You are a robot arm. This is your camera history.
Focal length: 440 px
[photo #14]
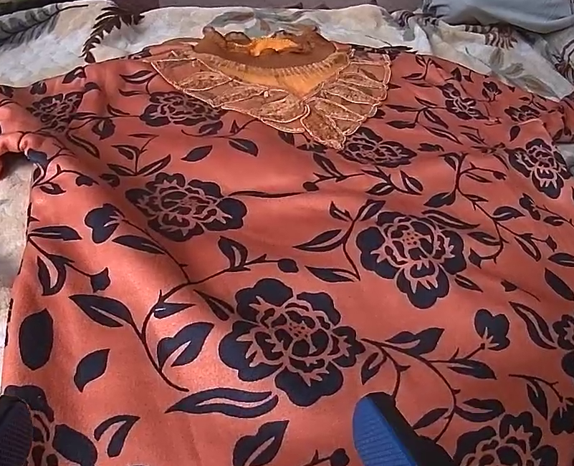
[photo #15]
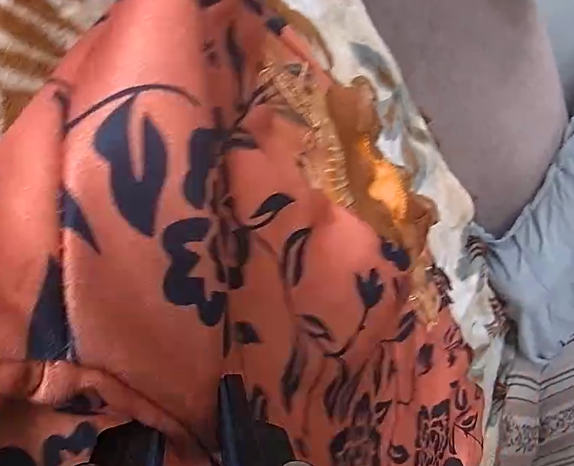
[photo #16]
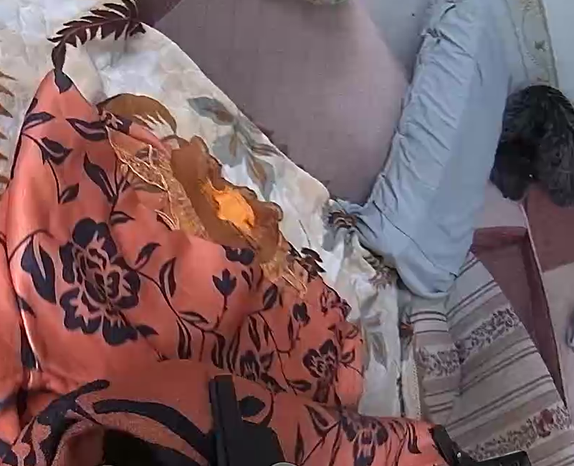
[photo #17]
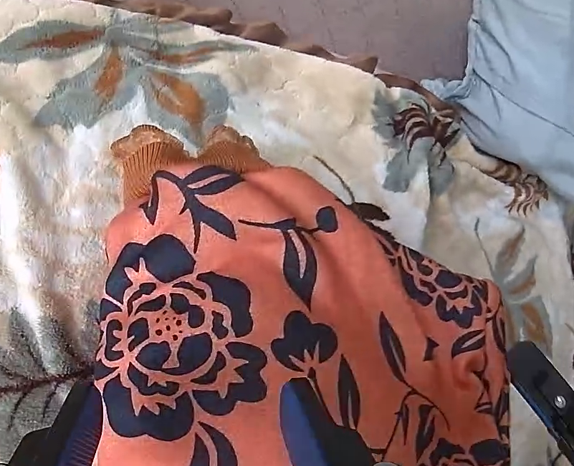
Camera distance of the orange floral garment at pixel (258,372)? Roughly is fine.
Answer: About 0.17 meters from the camera.
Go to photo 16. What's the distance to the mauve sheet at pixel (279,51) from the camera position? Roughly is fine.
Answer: That's 0.61 meters.
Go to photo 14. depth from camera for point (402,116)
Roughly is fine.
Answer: I'd say 0.51 meters.
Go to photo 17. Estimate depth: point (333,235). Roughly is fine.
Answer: Somewhere near 0.21 meters.
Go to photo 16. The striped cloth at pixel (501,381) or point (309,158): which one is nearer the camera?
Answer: The closer one is point (309,158).
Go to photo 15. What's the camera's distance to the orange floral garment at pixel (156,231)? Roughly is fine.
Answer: Close to 0.12 meters.
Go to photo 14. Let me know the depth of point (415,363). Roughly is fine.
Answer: That's 0.27 meters.
